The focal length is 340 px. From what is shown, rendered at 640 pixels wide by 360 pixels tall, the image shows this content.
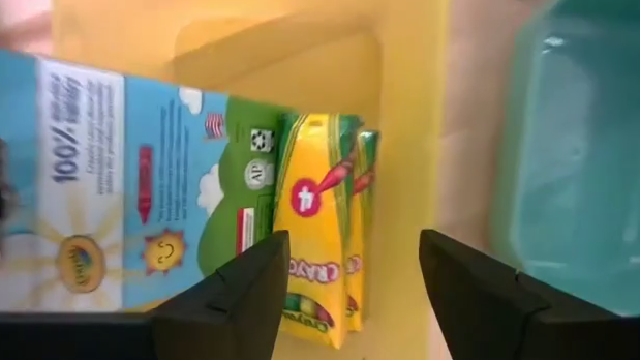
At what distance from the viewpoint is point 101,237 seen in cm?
10.2

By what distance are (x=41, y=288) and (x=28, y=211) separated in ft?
0.069

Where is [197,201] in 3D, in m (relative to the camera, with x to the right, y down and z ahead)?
(-0.045, 0.008, 0.125)

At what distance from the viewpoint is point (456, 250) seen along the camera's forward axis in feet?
0.285

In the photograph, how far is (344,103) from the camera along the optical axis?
0.570 ft

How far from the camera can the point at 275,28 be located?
0.172m

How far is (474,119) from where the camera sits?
0.174 metres

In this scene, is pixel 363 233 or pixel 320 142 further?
pixel 363 233

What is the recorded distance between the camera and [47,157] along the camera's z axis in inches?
3.57

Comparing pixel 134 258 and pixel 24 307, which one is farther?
pixel 134 258

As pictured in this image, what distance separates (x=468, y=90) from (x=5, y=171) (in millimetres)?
185

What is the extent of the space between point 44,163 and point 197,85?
98 mm

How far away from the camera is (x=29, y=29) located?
17.3cm

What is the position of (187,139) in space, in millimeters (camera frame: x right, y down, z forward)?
(-48, -15, 122)

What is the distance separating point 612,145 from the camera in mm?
172

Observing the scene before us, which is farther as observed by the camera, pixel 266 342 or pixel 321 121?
pixel 321 121

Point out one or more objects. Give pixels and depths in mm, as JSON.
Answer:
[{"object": "crayon box", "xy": [323, 227], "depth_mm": 131}]

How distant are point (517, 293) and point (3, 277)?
12.0 cm
